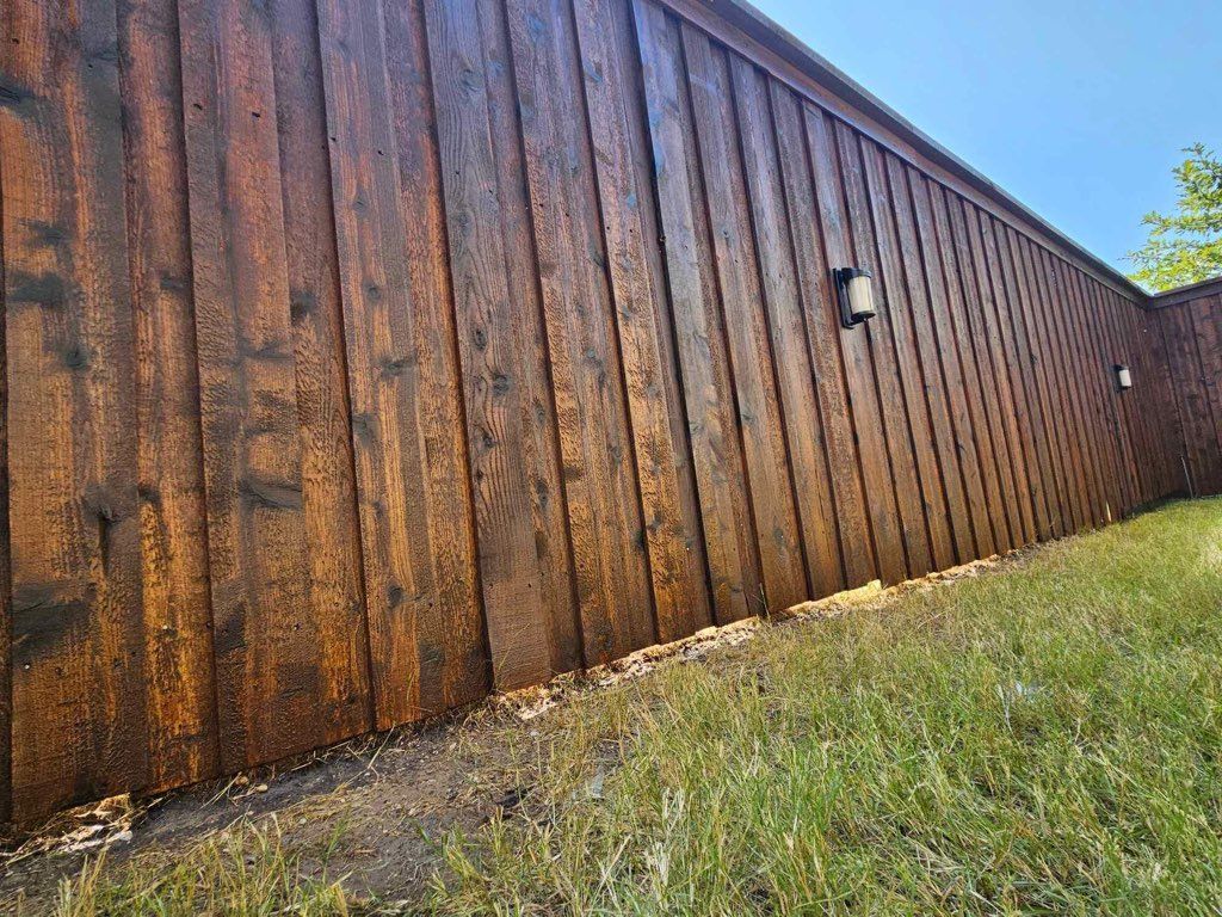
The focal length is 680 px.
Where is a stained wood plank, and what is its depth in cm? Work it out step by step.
Position in the image: (746, 324)
Opposite edges: (702, 36), (790, 603)
Size in the image = √((790 - 702)² + (603 - 36)²) = 574 px
Real size ≈ 175.0 cm
Depth = focal length × real size / size in the image = 680 × 175.0 / 574 = 207.3 cm
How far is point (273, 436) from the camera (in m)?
1.257
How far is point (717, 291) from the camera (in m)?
2.018
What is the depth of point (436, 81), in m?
1.523
